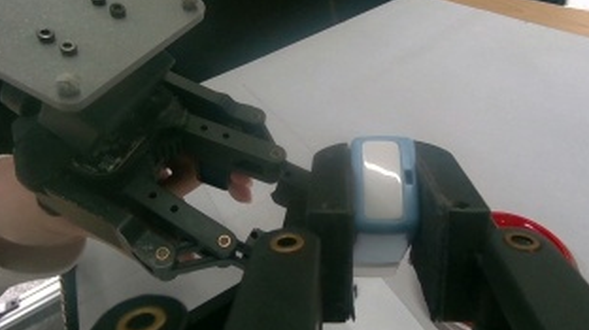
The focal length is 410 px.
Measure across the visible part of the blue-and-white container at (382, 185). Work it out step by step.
Physical span ≈ 3.2 cm
Edges: (383, 136), (387, 269)
Apparent span = √((387 − 383)² + (269 − 136)²) = 133 px
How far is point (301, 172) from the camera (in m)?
0.19
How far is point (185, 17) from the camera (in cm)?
13.7
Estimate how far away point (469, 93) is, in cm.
37.4
